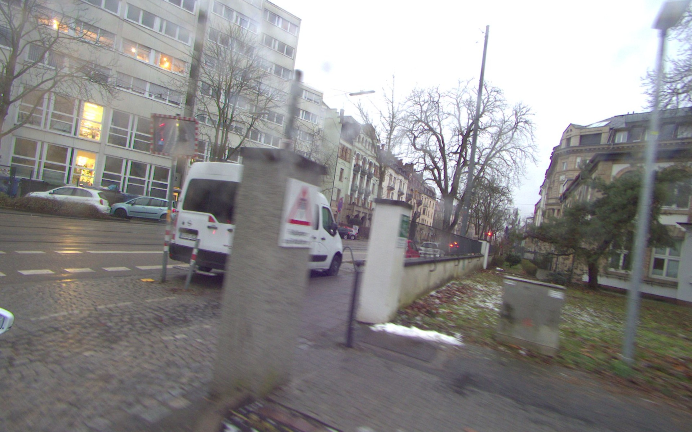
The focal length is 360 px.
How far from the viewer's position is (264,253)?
8.87ft

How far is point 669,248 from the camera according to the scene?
62.4 ft

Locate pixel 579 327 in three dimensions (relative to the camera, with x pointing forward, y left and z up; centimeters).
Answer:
(721, -470, -198)

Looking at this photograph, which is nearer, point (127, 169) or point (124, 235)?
point (124, 235)

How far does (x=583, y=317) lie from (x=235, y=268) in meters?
8.25

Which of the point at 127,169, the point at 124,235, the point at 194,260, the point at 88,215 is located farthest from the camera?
the point at 127,169

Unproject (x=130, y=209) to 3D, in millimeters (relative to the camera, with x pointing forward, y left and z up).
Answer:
(22188, 13533, 961)

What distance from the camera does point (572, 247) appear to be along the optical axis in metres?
16.4

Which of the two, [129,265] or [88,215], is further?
[88,215]

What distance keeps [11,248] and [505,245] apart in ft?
81.0

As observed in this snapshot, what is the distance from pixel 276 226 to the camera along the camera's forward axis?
2.69m

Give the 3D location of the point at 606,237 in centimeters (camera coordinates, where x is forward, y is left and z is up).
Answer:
(1482, -1076, -47)

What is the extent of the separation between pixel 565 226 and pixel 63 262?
1841 centimetres

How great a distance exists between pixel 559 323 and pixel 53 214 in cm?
2058

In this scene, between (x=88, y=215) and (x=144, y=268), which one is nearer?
(x=144, y=268)

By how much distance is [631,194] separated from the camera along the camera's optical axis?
46.2 feet

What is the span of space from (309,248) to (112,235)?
12.7m

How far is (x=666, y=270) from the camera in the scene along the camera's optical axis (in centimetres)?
1898

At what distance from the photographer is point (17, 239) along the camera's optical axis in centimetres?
897

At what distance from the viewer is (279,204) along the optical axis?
2692 millimetres

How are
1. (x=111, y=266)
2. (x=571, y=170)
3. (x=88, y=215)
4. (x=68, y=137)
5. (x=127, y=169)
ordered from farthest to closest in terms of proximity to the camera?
(x=571, y=170) > (x=127, y=169) > (x=68, y=137) > (x=88, y=215) > (x=111, y=266)

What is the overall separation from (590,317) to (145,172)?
37.3 metres

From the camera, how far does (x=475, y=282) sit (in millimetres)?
12656
